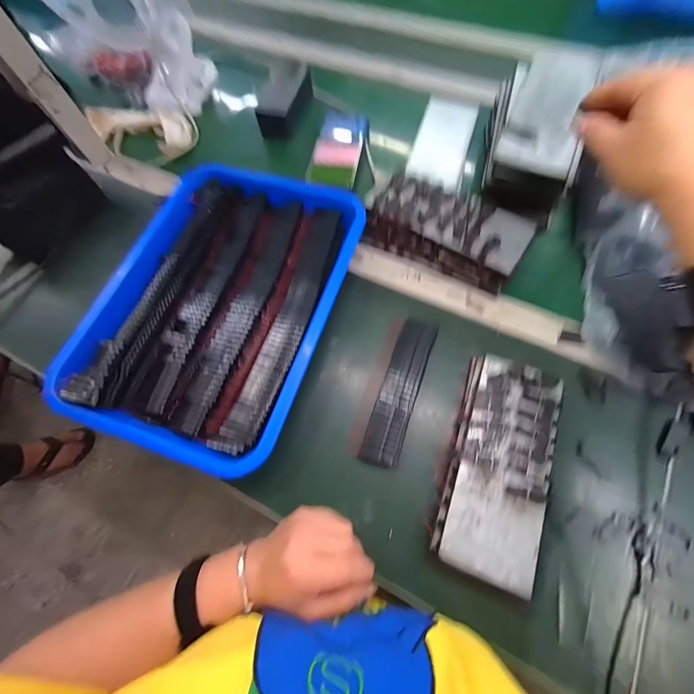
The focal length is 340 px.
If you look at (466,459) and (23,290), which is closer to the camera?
(466,459)

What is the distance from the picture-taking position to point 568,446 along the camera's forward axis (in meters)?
0.358

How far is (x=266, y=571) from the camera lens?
295mm

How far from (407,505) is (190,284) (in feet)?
1.185

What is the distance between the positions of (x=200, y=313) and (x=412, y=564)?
353 millimetres

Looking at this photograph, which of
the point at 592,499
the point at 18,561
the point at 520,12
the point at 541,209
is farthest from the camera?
the point at 18,561

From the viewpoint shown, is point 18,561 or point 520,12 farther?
point 18,561

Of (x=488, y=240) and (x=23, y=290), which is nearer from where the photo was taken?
(x=488, y=240)

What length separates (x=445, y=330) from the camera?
0.403m

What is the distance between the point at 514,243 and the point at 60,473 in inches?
61.04

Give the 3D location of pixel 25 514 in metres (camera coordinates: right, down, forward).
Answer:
(-1.080, 0.563, 1.155)

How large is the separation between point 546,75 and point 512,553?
54.0 cm

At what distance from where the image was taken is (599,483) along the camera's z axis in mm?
338

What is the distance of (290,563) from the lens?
0.911ft

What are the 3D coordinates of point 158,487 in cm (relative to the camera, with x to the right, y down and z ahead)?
(-69.5, 51.6, 126.4)

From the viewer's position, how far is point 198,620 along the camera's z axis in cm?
29.6

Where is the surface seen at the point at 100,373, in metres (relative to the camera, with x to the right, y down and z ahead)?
(-0.264, 0.029, 0.368)

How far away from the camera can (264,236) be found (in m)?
0.454

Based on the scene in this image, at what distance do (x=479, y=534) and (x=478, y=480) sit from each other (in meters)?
0.045

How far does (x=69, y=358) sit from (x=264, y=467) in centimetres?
25.8

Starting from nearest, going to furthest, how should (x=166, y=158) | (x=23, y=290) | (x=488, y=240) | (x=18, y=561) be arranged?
(x=488, y=240), (x=23, y=290), (x=166, y=158), (x=18, y=561)

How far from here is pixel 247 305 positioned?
0.411 m

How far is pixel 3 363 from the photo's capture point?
4.209ft
